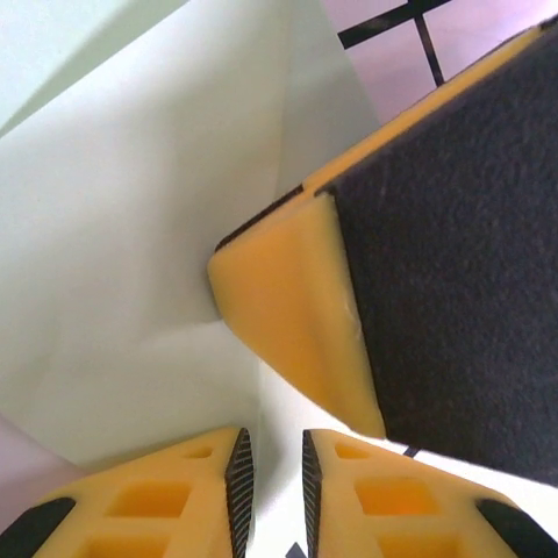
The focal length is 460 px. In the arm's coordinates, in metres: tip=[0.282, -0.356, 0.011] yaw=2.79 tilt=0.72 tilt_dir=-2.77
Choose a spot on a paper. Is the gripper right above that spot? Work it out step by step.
Paper: at (54, 291)
Where the gripper would land: (261, 442)
Offset right in the image ≈ -0.041 m
Offset up in the image ≈ 0.032 m
Image right, in the arm's axes = (cos(yaw), sin(yaw)) = (cos(2.79), sin(2.79)) = (-0.939, 0.344)
Image up, in the arm's axes = (-sin(yaw), cos(yaw)) = (-0.344, -0.939)
Move = offset right · image right + offset up · image up = -0.041 · (-0.939, 0.344) + 0.032 · (-0.344, -0.939) = (0.027, -0.044) m
Target = tip + move = (0.282, -0.356) + (0.027, -0.044) = (0.309, -0.400) m
Length of the move = √(0.027² + (-0.044)²) = 0.052 m
Lined up (within 0.02 m)? 0.052 ≥ 0.02, so no
